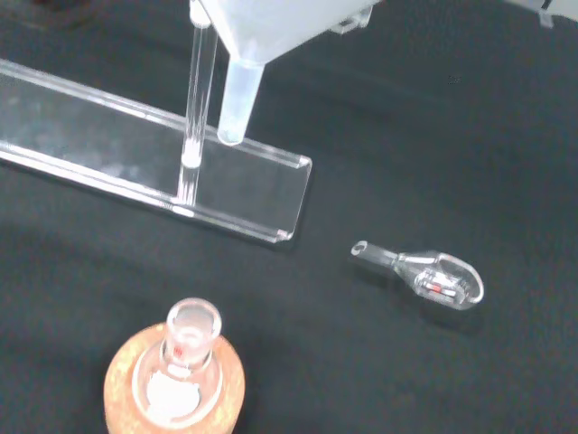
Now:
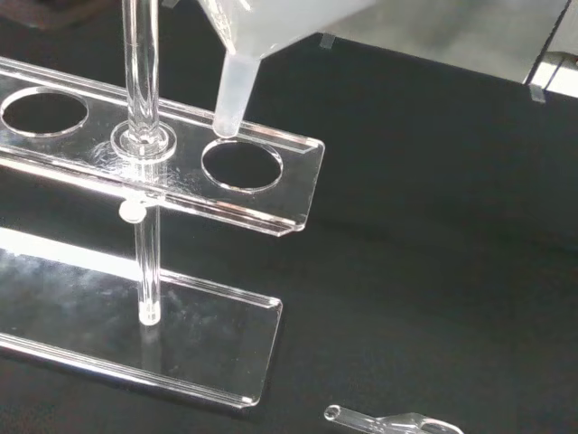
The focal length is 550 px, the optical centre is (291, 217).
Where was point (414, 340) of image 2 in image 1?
[431, 204]
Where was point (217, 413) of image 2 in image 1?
[254, 242]
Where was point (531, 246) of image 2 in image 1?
[538, 142]
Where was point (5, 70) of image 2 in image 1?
out of view
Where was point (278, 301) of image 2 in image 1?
[308, 160]
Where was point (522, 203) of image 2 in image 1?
[530, 107]
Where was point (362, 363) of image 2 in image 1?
[384, 217]
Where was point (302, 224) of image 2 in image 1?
[366, 23]
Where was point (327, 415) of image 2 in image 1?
[353, 251]
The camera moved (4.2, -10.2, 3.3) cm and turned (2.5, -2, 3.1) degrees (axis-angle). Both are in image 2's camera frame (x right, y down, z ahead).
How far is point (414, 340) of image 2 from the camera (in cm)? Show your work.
In image 1: (431, 204)
Lens distortion: small
Without the rotation = (431, 204) rotated by (-2.5, 2, -3.1) degrees = (451, 220)
Disparity in y = 220 - 340 = -120 px
Pixels from centre = 220 - 217 = 3 px
Depth = (focal length * move down - pixels from centre * move ahead) / disparity = (550 * (-10.2) - 3 * 3.3) / (-120) = (-5610 - 9.9) / (-120) = -5619.9 / (-120) = 46.8 cm
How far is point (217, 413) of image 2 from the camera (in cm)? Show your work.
In image 1: (254, 242)
Lens distortion: small
Without the rotation = (254, 242) rotated by (-2.5, 2, -3.1) degrees = (275, 267)
Disparity in y = 267 - 413 = -146 px
Pixels from centre = 267 - 217 = 50 px
Depth = (focal length * move down - pixels from centre * move ahead) / disparity = (550 * (-10.2) - 50 * 3.3) / (-146) = (-5610 - 165) / (-146) = -5775 / (-146) = 39.6 cm
